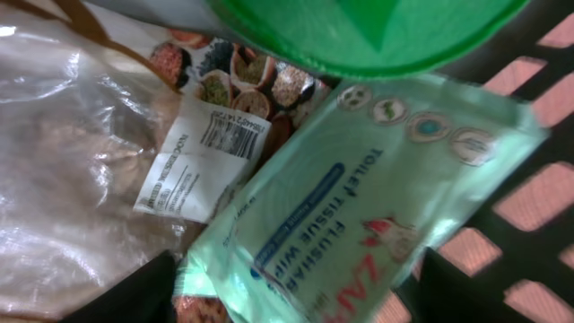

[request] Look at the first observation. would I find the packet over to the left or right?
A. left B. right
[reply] B
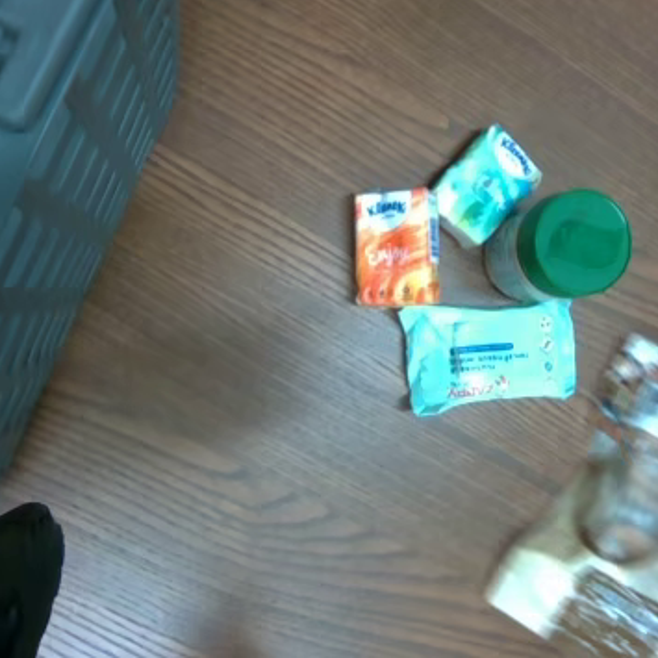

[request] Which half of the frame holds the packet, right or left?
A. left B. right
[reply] B
